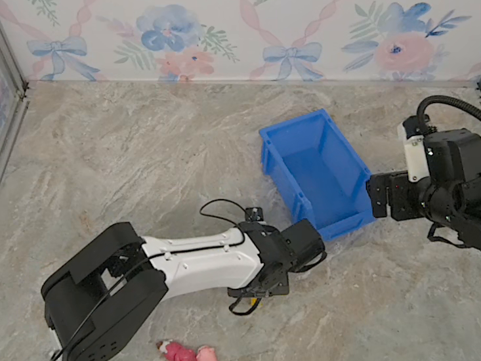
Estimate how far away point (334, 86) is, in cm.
122.8
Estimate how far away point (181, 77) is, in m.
1.25
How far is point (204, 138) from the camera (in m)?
1.12
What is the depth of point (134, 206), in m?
1.01
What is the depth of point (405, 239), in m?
0.97
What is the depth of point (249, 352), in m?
0.83
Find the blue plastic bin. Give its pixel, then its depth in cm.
(308, 161), 107.5 cm
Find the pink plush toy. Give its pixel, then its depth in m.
(181, 358), 0.793 m
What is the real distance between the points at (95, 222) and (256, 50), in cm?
54.6
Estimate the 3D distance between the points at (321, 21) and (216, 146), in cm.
37.3
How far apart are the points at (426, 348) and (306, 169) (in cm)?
40.7
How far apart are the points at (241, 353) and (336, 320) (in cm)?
17.9
